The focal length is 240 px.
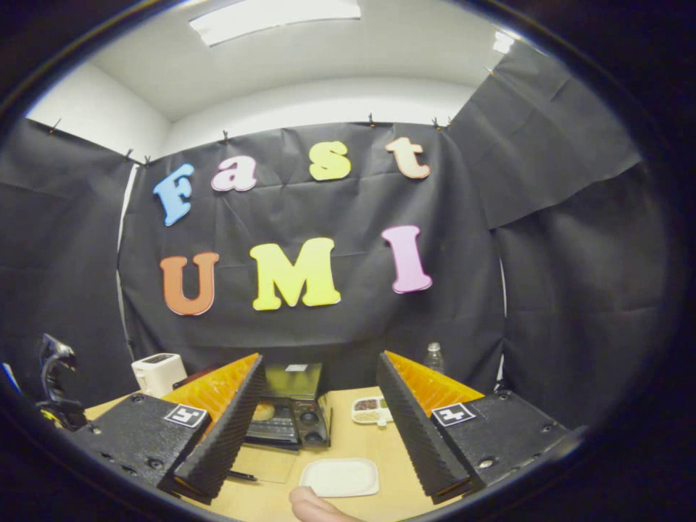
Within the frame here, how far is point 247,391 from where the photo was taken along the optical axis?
9.7 centimetres

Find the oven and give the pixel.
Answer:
(287, 412)

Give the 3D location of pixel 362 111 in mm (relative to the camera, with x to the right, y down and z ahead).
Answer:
(133, -1081, 1186)

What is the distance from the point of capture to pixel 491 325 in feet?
2.845

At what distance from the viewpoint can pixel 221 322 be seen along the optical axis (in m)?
0.828

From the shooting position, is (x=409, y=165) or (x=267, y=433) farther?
(x=409, y=165)

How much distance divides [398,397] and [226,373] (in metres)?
0.098

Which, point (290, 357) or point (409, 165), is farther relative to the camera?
point (409, 165)

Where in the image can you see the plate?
(340, 475)

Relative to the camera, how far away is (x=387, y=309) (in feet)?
2.886

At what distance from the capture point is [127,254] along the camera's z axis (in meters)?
0.786

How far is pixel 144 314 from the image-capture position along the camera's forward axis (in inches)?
30.00

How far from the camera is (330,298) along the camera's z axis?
894 mm

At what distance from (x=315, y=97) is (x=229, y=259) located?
4.577 ft

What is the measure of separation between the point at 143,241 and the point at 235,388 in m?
1.236

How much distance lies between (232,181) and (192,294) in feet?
2.054

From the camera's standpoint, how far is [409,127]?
1094 mm

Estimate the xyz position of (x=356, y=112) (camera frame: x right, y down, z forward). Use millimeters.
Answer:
(90, -1069, 1182)
